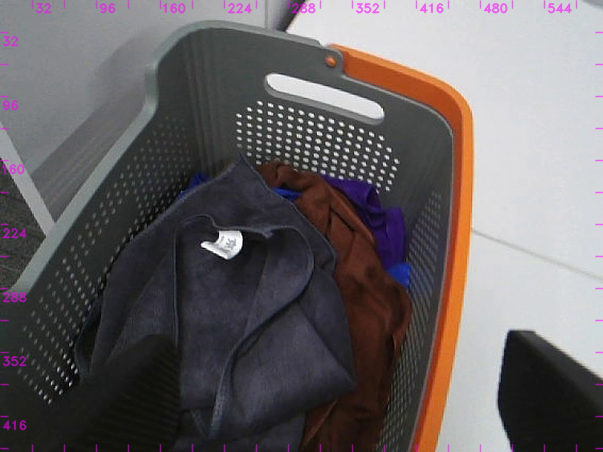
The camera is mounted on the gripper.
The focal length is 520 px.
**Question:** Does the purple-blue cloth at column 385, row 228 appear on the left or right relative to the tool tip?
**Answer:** right

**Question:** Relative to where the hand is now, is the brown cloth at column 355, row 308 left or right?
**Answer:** right

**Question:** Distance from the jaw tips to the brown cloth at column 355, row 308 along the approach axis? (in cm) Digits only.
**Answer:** 29.2

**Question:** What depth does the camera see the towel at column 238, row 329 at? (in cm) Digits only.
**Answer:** 41.7

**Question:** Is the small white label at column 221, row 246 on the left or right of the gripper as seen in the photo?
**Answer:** left

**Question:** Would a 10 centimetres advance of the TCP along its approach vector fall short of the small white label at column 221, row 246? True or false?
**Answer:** true

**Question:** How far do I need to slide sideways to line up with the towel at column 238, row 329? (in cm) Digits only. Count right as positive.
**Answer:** -7.5

